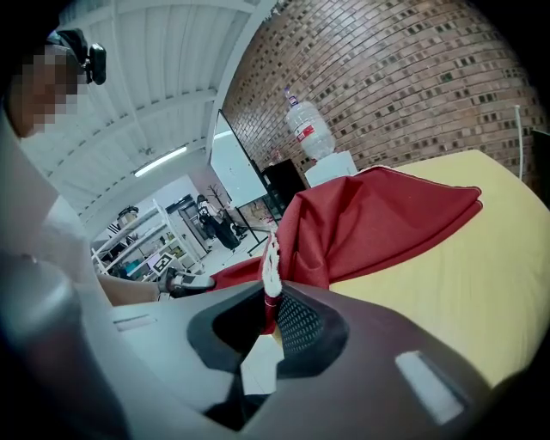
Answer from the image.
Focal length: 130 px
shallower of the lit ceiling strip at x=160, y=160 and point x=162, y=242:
lit ceiling strip at x=160, y=160
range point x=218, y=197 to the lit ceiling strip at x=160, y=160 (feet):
6
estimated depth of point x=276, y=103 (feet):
4
